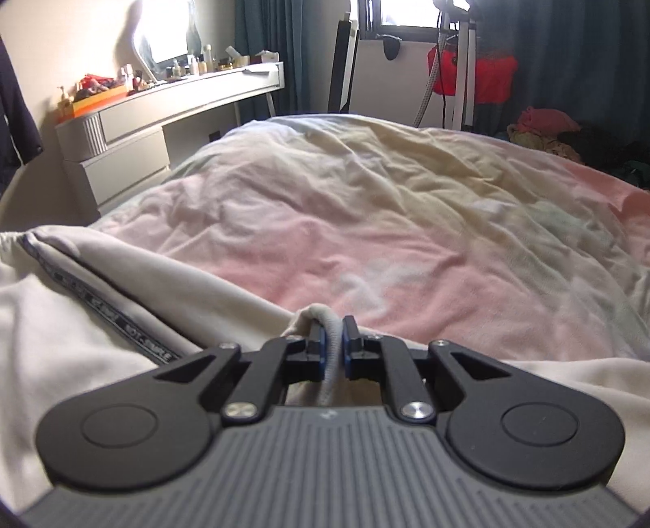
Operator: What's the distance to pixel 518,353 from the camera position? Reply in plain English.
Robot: Relative to the camera, pixel 518,353 sits at a depth of 17.2 cm.
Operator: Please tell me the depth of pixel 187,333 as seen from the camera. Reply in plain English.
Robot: From where the picture was taken, pixel 187,333 is about 17.6 cm away.
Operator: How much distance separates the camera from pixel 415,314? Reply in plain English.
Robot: The distance from the camera to pixel 415,314 comes out to 20.8 cm.
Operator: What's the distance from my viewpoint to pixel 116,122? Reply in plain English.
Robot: The camera sees pixel 116,122 at a depth of 77.3 cm.
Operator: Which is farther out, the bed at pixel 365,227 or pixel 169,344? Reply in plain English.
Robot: Out of the bed at pixel 365,227 and pixel 169,344, the one further from the camera is the bed at pixel 365,227.
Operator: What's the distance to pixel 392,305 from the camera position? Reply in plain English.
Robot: The distance from the camera to pixel 392,305 comes out to 21.6 cm.
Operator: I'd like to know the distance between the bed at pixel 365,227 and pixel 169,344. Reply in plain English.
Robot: The distance of the bed at pixel 365,227 from pixel 169,344 is about 21.3 cm.
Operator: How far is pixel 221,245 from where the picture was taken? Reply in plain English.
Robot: Pixel 221,245 lies at roughly 25.2 cm from the camera.
